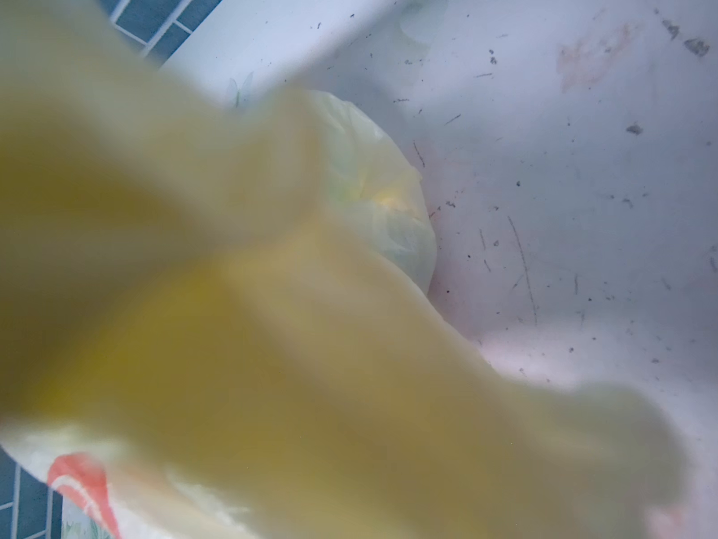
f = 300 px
Question: How far off is the surface at 619,457 from whoever took this picture? (Unit: cm) Number only.
Answer: 11.5

Question: camera to the surface at 645,150 distance pls
(Unit: cm) Number only.
Answer: 12.0

Question: What's the distance from my viewpoint to the surface at 546,258? (Unit: cm) Number only.
Answer: 13.7

Question: The surface at 484,100 is it farther from camera than the surface at 547,289?
Answer: yes

Question: From this vantage point, how far off is the surface at 490,329? (Unit: cm) Number only.
Answer: 14.9

Question: How far apart are the surface at 484,100 and the surface at 546,258 in real space, point to point? (Unit: cm) Number only.
Answer: 8.5

